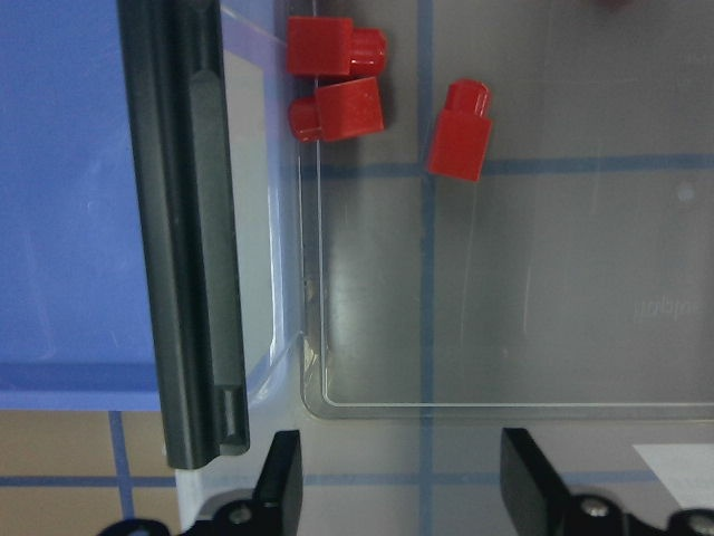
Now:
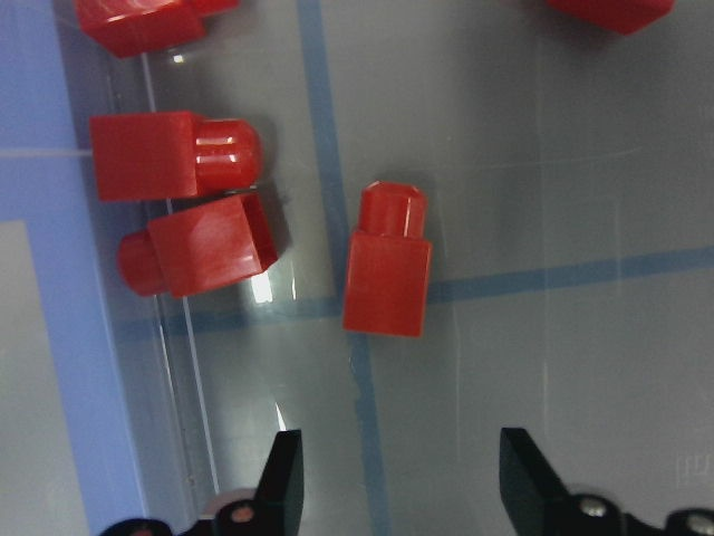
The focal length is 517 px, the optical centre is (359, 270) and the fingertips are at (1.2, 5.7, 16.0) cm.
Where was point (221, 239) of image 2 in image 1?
[361, 104]
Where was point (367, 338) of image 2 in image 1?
[434, 194]
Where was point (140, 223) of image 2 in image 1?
[299, 95]
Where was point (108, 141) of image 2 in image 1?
[299, 33]
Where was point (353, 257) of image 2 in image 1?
[441, 124]
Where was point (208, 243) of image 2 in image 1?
[353, 106]
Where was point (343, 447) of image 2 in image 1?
[408, 270]
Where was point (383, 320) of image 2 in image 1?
[455, 167]
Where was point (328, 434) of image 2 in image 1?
[400, 260]
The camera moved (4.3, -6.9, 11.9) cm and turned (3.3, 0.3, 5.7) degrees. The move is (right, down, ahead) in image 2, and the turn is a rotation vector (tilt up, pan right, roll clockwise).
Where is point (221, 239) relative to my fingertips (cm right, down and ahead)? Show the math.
Same point in image 1: (361, 104)
Lens distortion: small
With the camera's turn undone = (361, 104) rotated by (-3.3, -0.3, -5.7) degrees = (344, 137)
Disparity in x = 344 - 221 = 123 px
Pixels from centre = 344 - 359 = -15 px
Depth = (focal length · move right - pixels from centre · move ahead) / disparity = (517 · 4.3 - (-15) · 11.9) / 123 = (2223.1 - (-178.5)) / 123 = 2401.6 / 123 = 19.5 cm
Right of the camera = (x - centre x) · depth / focal length = (221 - 359) · 19.5 / 517 = -5.2 cm
Down from the camera = (y - centre y) · depth / focal length = (239 - 270) · 19.5 / 517 = -1.2 cm
From the fingertips = (right, down, depth) - fingertips = (-5.2, -1.2, 19.5) - (1.2, 5.7, 16.0) = (-6.4, -6.9, 3.5) cm
Is that point where the fingertips would close? no
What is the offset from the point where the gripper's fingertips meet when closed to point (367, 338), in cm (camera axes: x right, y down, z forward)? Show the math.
Same point in image 1: (434, 194)
Lens distortion: small
With the camera's turn undone = (434, 194) rotated by (-3.3, -0.3, -5.7) degrees = (424, 217)
Disparity in y = 217 - 338 = -121 px
Pixels from centre = 217 - 270 = -53 px
Depth = (focal length · move down - pixels from centre · move ahead) / disparity = (517 · (-6.9) - (-53) · 11.9) / (-121) = (-3567.3 - (-630.7)) / (-121) = -2936.6 / (-121) = 24.3 cm
Right of the camera = (x - centre x) · depth / focal length = (367 - 359) · 24.3 / 517 = 0.4 cm
Down from the camera = (y - centre y) · depth / focal length = (338 - 270) · 24.3 / 517 = 3.2 cm
From the fingertips = (right, down, depth) - fingertips = (0.4, 3.2, 24.3) - (1.2, 5.7, 16.0) = (-0.8, -2.5, 8.3) cm
Is that point where the fingertips would close? no
